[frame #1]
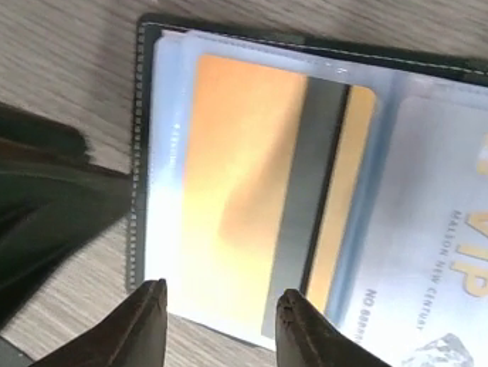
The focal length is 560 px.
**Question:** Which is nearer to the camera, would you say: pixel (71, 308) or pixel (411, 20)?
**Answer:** pixel (411, 20)

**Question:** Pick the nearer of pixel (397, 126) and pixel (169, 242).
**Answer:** pixel (397, 126)

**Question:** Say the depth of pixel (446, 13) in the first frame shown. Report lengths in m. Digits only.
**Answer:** 0.148

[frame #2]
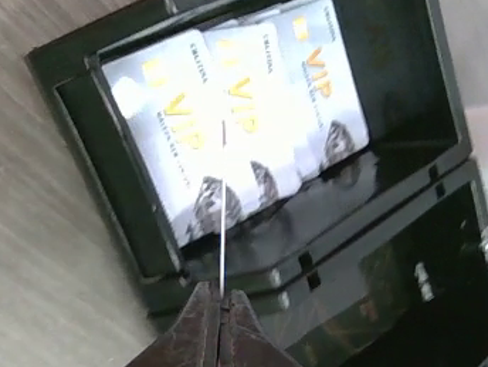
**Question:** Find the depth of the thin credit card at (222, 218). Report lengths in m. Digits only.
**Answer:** 0.267

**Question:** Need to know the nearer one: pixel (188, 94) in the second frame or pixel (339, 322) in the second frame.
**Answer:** pixel (188, 94) in the second frame

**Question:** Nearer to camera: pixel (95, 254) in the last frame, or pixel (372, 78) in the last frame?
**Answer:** pixel (95, 254) in the last frame

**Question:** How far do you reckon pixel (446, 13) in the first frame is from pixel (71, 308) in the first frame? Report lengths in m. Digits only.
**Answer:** 0.181

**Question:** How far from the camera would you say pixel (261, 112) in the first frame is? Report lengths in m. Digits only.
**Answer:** 0.164

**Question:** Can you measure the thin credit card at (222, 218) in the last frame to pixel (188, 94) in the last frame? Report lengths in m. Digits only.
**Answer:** 0.060

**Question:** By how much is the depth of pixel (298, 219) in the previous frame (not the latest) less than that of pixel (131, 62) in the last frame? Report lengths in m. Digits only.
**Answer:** 0.076

